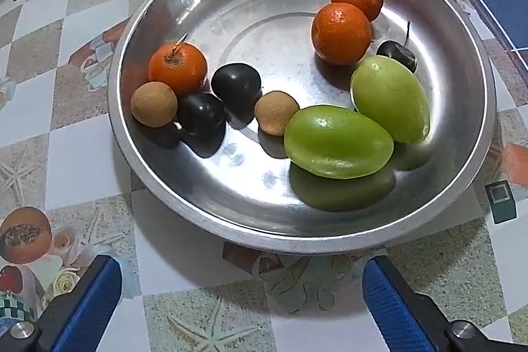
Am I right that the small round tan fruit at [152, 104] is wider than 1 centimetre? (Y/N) Y.
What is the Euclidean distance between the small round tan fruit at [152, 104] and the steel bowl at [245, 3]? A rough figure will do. 12 centimetres.
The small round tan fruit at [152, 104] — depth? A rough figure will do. 18 centimetres.
